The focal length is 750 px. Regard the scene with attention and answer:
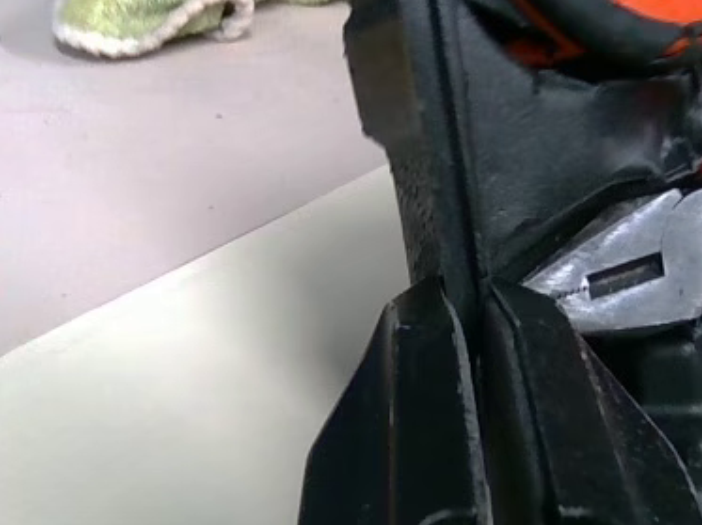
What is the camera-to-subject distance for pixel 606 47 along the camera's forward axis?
3.84 inches

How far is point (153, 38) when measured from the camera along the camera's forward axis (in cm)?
32.0

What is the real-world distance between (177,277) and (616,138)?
4.57 inches

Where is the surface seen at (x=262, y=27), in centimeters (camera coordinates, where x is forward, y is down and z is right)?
(33.6, -10.5, -3.9)

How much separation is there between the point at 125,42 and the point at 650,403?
10.77 inches

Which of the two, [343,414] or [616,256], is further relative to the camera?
[616,256]

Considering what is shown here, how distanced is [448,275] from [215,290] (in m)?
0.102

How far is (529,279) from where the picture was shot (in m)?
0.106

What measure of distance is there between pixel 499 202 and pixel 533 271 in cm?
1.3

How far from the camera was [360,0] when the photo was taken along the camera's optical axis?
0.091 meters

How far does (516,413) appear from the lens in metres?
0.070

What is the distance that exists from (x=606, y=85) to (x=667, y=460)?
0.061 metres

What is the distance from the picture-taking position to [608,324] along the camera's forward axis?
0.362 feet

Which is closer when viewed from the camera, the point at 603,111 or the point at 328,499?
the point at 328,499

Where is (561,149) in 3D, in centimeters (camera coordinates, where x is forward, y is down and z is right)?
(10.6, -1.6, 3.1)

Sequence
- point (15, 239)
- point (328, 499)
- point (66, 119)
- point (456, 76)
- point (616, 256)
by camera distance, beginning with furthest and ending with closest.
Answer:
1. point (66, 119)
2. point (15, 239)
3. point (616, 256)
4. point (456, 76)
5. point (328, 499)

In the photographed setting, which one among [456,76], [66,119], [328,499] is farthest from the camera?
[66,119]

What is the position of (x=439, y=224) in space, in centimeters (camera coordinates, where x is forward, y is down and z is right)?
(9.1, -0.5, 1.1)

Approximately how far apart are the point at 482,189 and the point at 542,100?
16 millimetres

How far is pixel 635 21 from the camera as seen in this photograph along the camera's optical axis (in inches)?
3.74

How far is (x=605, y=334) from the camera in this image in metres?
0.111

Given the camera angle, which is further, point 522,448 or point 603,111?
point 603,111

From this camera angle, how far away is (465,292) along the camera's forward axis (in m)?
0.093
